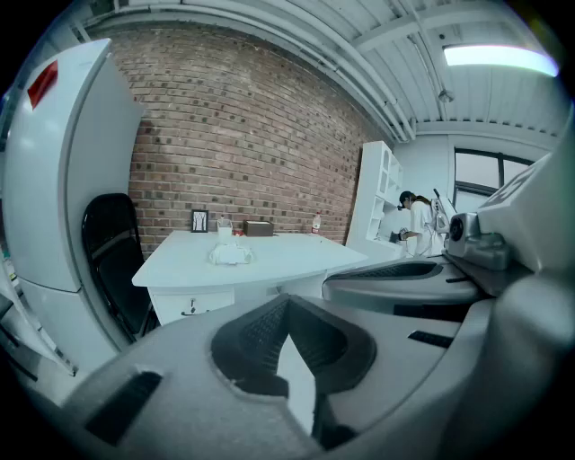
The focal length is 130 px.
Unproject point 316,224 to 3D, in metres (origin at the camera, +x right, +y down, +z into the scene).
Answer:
(0.249, -0.037, 1.135)

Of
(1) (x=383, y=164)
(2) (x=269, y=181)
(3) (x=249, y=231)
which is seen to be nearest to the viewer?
(3) (x=249, y=231)

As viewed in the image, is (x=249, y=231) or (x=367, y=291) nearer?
(x=367, y=291)

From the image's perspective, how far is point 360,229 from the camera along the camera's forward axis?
4.713ft

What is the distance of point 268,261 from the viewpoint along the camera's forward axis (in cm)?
60.0

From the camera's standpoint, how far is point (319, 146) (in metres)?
1.156

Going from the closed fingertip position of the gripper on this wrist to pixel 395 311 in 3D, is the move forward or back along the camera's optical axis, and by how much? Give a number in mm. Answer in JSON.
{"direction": "back", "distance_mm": 55}

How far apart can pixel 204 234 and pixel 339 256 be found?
0.867m

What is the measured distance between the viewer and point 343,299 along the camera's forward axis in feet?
0.286

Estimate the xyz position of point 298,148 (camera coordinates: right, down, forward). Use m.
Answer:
(0.097, -0.683, 1.059)

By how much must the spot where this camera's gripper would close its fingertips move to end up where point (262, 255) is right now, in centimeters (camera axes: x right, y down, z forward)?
(-12.9, 8.0, 54.3)

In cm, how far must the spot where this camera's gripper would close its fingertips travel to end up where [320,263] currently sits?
58.8

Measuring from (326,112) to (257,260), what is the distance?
151.4 cm

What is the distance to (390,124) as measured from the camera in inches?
58.68

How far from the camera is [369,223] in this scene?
1352 millimetres

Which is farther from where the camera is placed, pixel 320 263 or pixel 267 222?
pixel 267 222

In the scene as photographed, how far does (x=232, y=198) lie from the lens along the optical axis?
904 mm

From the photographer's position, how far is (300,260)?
26.65 inches

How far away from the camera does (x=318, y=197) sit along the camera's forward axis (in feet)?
4.225

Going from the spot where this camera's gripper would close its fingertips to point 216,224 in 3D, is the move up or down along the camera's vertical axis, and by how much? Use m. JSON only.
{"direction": "up", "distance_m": 0.084}

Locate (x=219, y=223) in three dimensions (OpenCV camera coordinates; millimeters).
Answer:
(-448, -35, 843)

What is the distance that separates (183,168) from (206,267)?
676mm

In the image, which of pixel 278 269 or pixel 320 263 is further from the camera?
pixel 320 263

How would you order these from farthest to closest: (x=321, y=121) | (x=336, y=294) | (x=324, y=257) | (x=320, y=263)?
(x=321, y=121)
(x=324, y=257)
(x=320, y=263)
(x=336, y=294)

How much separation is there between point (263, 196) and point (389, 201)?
5.292ft

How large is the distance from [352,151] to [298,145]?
2.597ft

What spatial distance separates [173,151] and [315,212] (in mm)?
1247
